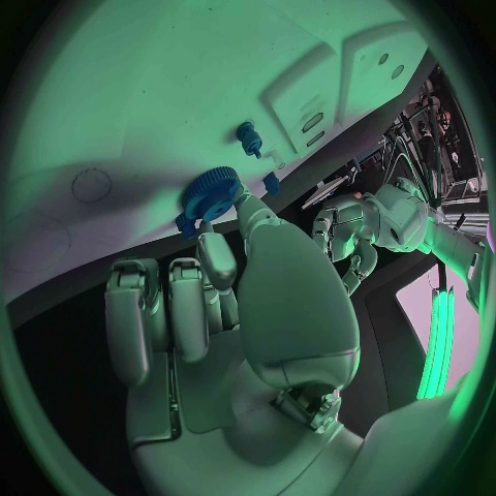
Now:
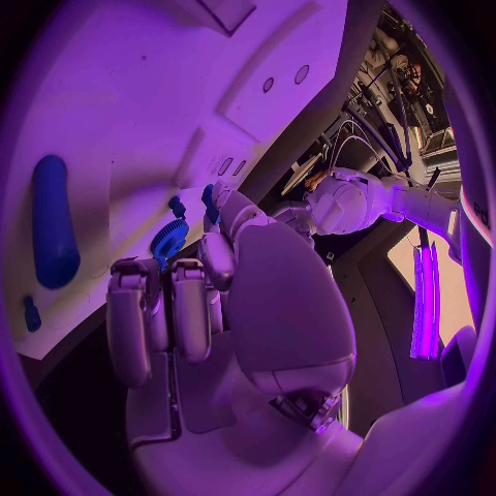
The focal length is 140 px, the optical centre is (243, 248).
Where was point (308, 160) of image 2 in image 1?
[333, 181]
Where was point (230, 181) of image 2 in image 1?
[298, 153]
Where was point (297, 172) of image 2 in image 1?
[320, 189]
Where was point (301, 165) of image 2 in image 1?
[325, 184]
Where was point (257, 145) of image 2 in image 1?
[335, 124]
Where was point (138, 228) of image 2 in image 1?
[188, 139]
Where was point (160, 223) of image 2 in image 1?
[215, 157]
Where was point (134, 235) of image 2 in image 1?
[177, 147]
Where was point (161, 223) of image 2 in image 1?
[216, 158]
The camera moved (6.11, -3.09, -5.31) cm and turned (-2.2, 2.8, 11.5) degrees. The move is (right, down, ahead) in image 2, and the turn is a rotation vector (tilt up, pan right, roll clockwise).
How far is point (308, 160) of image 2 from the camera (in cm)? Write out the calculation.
Match in image 1: (333, 181)
Lens distortion: too large to triangulate
Estimated depth ≈ 133.2 cm
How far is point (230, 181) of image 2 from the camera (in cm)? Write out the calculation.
Match in image 1: (298, 153)
Lens distortion: too large to triangulate
Estimated depth ≈ 20.0 cm
